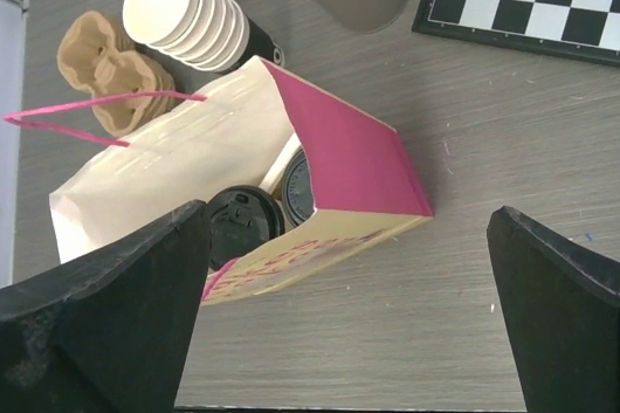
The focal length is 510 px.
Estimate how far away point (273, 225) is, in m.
0.47
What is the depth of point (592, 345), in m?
0.09
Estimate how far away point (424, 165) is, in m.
0.56
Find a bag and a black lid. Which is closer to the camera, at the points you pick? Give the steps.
Bag: at (208, 149), depth ≈ 42.6 cm
Black lid: at (242, 208), depth ≈ 47.5 cm
Depths: 42.6 < 47.5
Closer to the camera: bag
